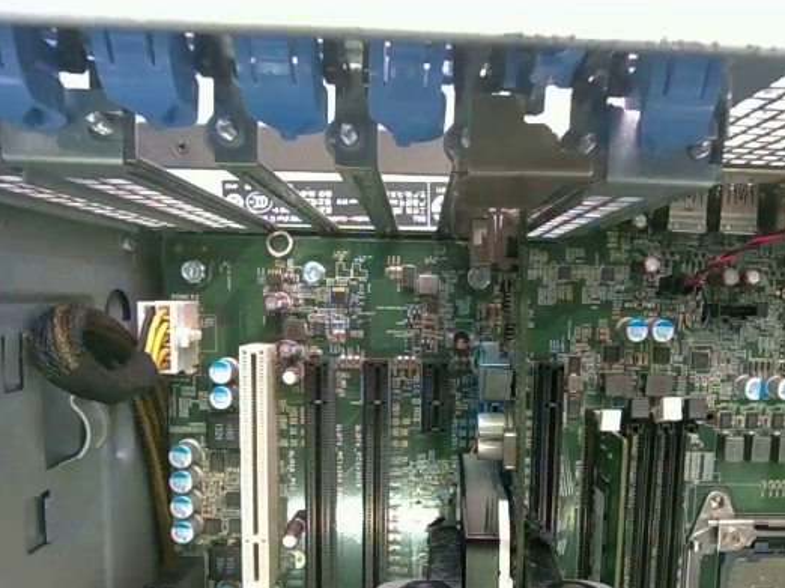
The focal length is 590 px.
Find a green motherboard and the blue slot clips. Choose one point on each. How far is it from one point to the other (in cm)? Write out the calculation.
Green motherboard: at (411, 457), depth ~ 21.6 cm
Blue slot clips: at (405, 81), depth ~ 8.7 cm
Difference across the image ~ 7.7 cm
Depth difference = 21.6 - 8.7 = 12.9 cm
Total distance = sqrt(difference across the image**2 + depth difference**2) = sqrt(7.7**2 + 12.9**2) = 15.0 cm
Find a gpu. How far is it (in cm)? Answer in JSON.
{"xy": [484, 516], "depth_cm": 14.2}
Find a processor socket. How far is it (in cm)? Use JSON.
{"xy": [781, 569], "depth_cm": 22.7}
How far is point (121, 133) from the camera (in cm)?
9.7
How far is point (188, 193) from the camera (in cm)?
13.3
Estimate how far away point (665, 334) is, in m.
0.21
